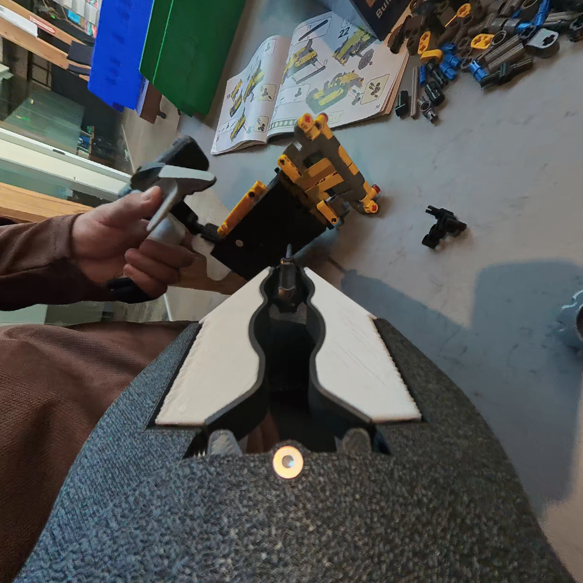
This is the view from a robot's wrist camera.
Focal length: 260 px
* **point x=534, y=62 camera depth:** 15.2 cm
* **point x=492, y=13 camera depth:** 16.6 cm
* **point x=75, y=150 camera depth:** 487.9 cm
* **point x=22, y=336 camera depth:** 22.3 cm
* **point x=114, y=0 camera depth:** 58.3 cm
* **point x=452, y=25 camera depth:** 18.3 cm
